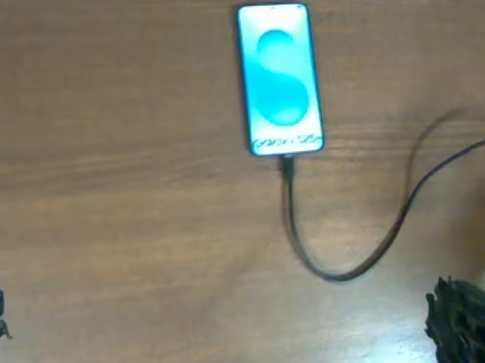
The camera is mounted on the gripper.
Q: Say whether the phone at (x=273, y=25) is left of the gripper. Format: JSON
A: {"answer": false}
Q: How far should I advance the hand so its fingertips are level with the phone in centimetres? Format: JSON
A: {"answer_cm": 41.9}
